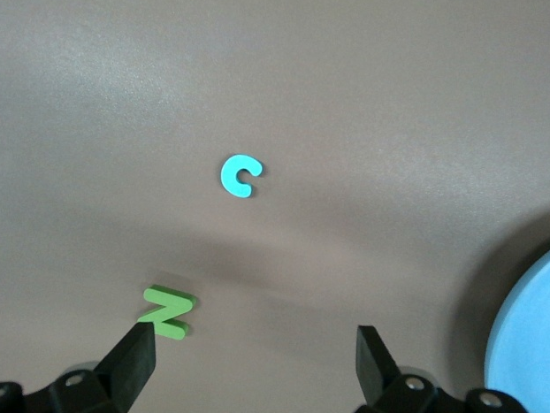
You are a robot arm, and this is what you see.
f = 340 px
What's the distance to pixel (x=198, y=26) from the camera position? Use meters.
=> I'd estimate 0.197 meters.
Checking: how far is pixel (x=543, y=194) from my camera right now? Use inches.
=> 8.3 inches.
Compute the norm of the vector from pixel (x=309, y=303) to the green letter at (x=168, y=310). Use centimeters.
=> Estimated: 9.1 centimeters.
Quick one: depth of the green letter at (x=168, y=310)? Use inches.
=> About 8.6 inches.
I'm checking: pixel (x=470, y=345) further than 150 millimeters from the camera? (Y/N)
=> Y
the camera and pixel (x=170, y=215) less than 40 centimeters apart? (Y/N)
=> Y
